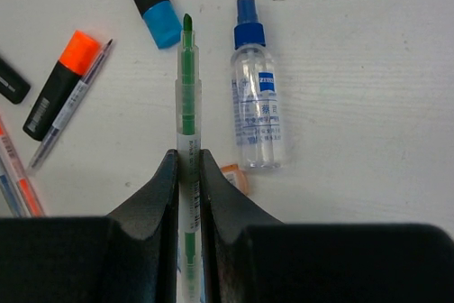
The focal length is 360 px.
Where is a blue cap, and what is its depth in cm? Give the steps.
Position in the image: (161, 18)
Edge pixels: (154, 5), (173, 43)
Apparent span = sqrt((173 - 154)^2 + (43 - 5)^2) = 42 px
Real span ≈ 3.5 cm
Depth = focal length * real span / apparent span = 360 * 3.5 / 42 = 30.0 cm
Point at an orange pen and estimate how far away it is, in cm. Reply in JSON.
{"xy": [7, 149], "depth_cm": 33.0}
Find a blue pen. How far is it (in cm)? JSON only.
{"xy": [9, 194], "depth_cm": 32.6}
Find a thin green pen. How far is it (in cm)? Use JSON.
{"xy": [187, 83], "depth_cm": 12.9}
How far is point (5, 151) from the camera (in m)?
0.329
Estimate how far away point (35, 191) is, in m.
0.322
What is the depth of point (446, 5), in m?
0.244
